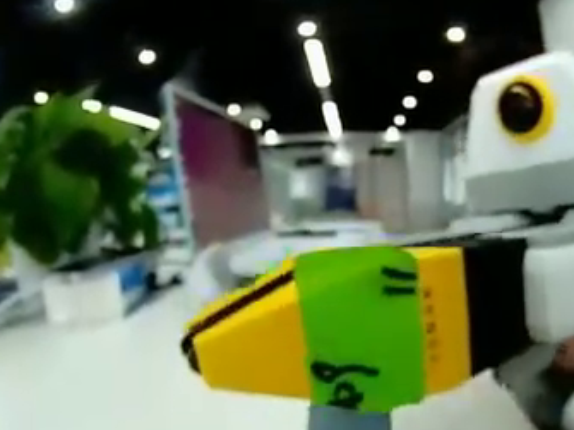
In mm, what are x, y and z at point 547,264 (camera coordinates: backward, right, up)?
(-57, 49, -8)

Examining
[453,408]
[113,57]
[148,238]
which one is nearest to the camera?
[453,408]

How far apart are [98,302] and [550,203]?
1.227 ft

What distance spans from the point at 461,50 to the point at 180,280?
179.62 inches

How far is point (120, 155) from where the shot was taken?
1.375 feet

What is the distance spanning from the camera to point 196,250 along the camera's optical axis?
44.9 cm

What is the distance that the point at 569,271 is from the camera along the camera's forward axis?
0.06 m

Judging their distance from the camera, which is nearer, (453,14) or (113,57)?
(453,14)

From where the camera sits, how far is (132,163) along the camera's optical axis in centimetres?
44.8

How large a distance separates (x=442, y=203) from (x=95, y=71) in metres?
5.35

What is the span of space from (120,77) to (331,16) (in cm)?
282.2

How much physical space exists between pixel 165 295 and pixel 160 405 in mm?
265

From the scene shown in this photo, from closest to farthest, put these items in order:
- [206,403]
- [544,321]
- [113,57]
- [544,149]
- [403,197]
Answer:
[544,321], [544,149], [206,403], [113,57], [403,197]

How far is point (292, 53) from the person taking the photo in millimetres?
4361

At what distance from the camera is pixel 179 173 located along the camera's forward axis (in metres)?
0.45

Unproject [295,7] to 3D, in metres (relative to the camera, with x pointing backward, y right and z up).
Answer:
(-3.347, -0.028, 2.142)

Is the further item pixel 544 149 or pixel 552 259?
pixel 544 149

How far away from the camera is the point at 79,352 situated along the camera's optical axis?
25.8 centimetres

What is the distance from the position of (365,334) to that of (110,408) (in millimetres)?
188

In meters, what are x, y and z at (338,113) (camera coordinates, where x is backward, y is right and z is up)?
(-5.506, 0.732, 1.579)

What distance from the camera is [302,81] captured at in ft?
16.89

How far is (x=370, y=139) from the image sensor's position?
18.235 feet

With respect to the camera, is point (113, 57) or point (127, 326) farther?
point (113, 57)
